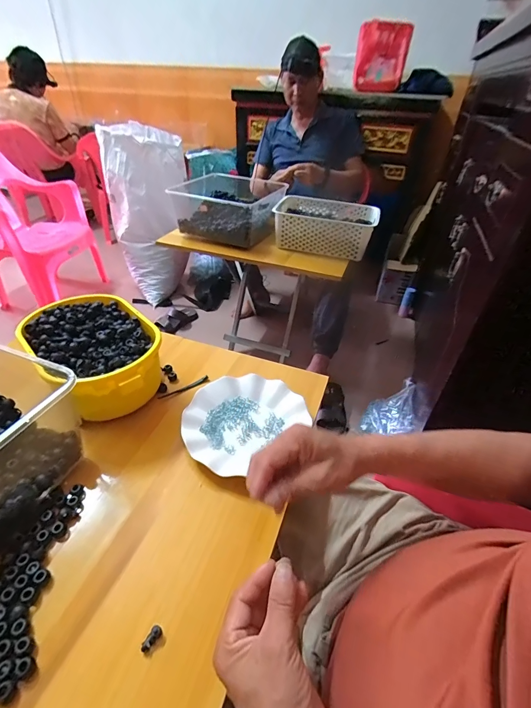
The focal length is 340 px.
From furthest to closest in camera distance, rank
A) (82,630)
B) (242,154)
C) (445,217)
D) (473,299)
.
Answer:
(242,154), (445,217), (473,299), (82,630)

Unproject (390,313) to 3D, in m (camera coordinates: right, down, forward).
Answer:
(0.696, -0.227, 1.905)

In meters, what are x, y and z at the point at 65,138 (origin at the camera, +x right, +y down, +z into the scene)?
(-1.267, -1.363, 2.173)

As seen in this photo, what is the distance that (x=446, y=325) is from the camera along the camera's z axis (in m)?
1.54

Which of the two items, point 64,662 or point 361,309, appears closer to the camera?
point 64,662

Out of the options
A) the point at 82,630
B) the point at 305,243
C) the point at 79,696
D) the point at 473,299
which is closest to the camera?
the point at 79,696

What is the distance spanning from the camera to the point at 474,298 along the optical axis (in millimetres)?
875

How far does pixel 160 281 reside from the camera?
174.6 centimetres

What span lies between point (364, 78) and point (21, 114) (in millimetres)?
1927

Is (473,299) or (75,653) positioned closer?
(75,653)

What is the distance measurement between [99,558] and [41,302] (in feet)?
4.80

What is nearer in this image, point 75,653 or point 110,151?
point 75,653

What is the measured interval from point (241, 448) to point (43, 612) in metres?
0.26

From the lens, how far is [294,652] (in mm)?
265

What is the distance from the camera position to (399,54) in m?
1.43

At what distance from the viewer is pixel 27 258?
140.6cm

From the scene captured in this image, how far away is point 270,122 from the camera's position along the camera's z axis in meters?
1.66

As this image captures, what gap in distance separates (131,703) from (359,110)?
79.97 inches

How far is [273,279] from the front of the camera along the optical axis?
2.07 meters

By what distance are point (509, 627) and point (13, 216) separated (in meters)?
2.17

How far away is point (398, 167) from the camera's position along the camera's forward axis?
1.69 metres

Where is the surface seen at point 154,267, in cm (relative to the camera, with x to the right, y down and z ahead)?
(-55.7, -43.7, 172.6)

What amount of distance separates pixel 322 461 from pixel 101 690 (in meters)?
0.27
